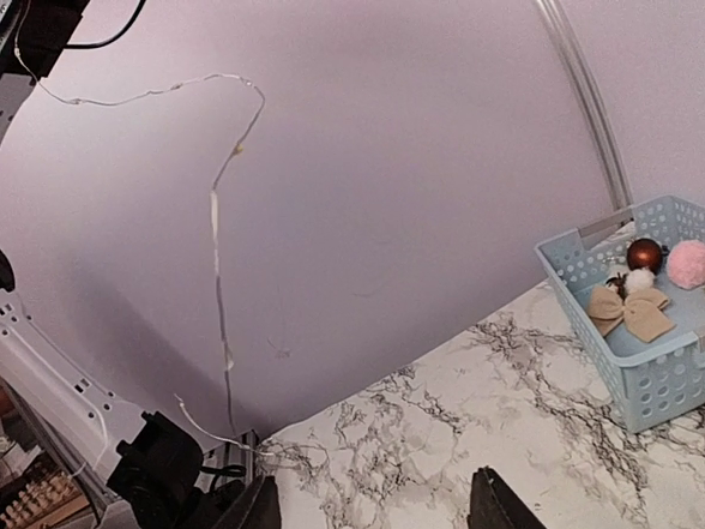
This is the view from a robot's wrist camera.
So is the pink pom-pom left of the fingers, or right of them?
right
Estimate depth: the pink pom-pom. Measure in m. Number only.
0.357
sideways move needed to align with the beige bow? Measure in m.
0.286 right
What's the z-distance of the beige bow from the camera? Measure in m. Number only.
0.375
